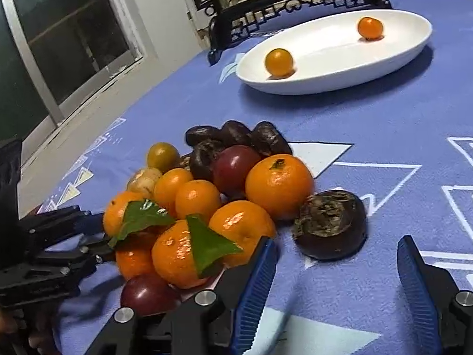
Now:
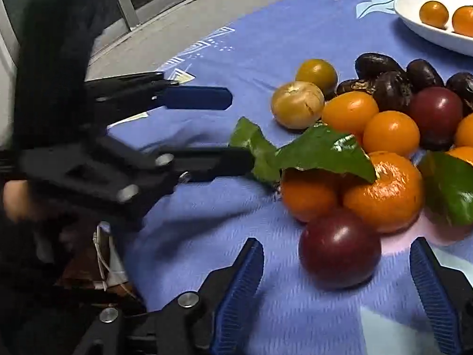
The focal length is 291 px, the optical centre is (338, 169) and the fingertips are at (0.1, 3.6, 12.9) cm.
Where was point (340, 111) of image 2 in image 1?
[162, 190]
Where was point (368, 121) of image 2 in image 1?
[175, 195]
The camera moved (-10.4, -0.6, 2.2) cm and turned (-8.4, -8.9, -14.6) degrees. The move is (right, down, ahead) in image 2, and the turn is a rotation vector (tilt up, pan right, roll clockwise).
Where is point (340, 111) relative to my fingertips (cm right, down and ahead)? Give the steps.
Same point in image 1: (162, 190)
Lens distortion: too large to triangulate
Depth ≈ 19.4 cm
Right of the camera = (x - centre x) × depth / focal length = (340 - 338) × 19.4 / 291 = 0.1 cm
Down from the camera = (y - centre y) × depth / focal length = (111 - 169) × 19.4 / 291 = -3.9 cm
Offset = (right, down, depth) - fingertips = (0.1, -3.9, 19.4) - (0.1, 3.6, 12.9) = (0.0, -7.5, 6.5) cm
If I closed now, would that point be between the fingertips? no
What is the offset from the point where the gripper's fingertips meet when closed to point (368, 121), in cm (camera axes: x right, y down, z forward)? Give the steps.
Same point in image 1: (175, 195)
Lens distortion: too large to triangulate
Depth ≈ 19.1 cm
Right of the camera = (x - centre x) × depth / focal length = (368 - 338) × 19.1 / 291 = 2.0 cm
Down from the camera = (y - centre y) × depth / focal length = (121 - 169) × 19.1 / 291 = -3.2 cm
Offset = (right, down, depth) - fingertips = (2.0, -3.2, 19.1) - (0.1, 3.6, 12.9) = (1.9, -6.8, 6.2) cm
If I closed now, would that point be between the fingertips? no
